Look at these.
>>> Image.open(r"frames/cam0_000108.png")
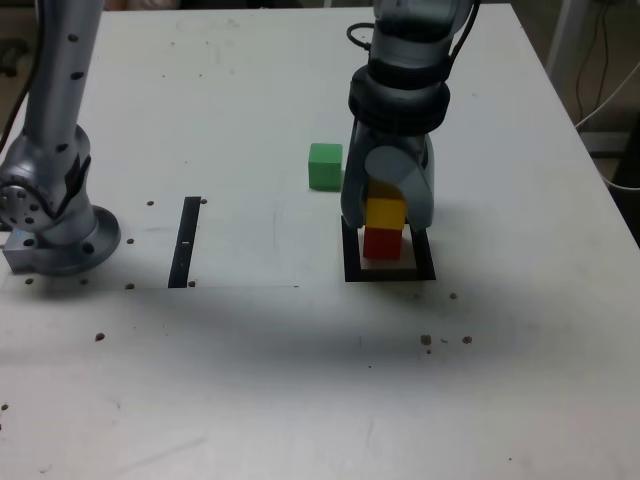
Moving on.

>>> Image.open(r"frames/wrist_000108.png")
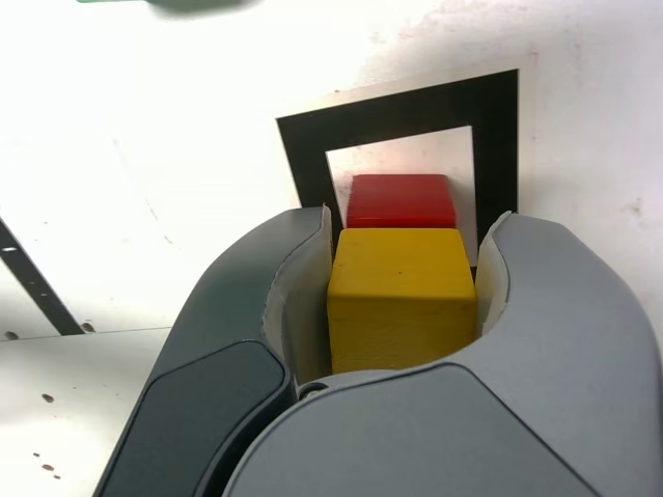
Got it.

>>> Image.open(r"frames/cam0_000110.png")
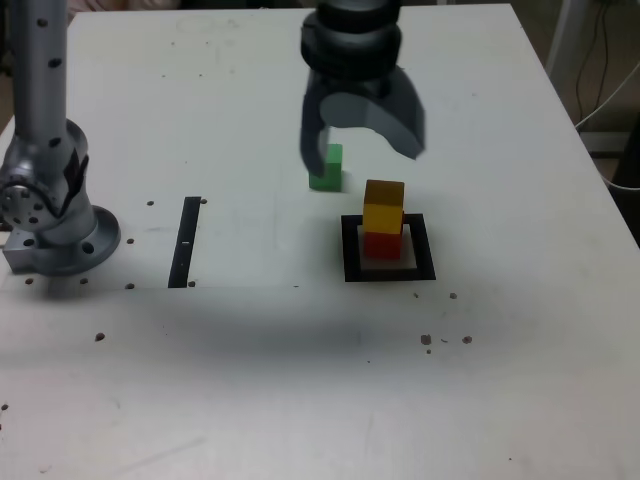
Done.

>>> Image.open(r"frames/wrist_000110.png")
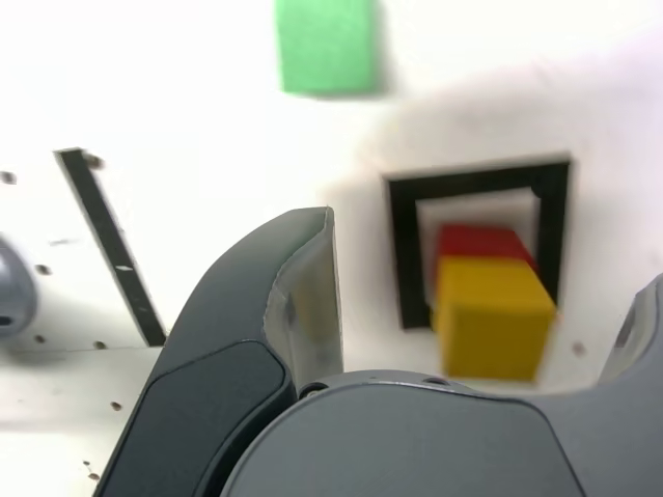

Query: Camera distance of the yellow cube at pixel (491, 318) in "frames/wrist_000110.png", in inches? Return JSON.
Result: {"answer_in": 6.5}
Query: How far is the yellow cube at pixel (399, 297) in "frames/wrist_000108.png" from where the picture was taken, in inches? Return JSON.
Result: {"answer_in": 4.2}
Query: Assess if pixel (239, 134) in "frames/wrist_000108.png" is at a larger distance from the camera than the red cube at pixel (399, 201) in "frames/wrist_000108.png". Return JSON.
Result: {"answer": true}
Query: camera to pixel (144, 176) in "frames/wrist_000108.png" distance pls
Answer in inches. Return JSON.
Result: {"answer_in": 7.7}
